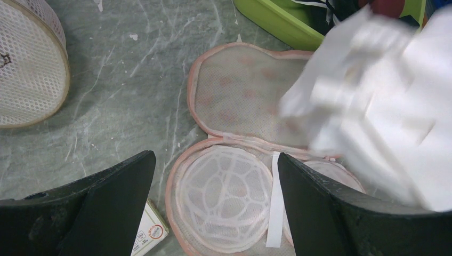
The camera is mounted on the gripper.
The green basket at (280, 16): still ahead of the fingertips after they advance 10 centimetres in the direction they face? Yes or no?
yes
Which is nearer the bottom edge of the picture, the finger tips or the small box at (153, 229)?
the small box at (153, 229)
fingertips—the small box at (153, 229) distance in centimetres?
about 20 centimetres
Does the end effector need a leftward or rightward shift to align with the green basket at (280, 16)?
right
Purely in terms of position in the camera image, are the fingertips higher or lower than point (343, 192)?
higher
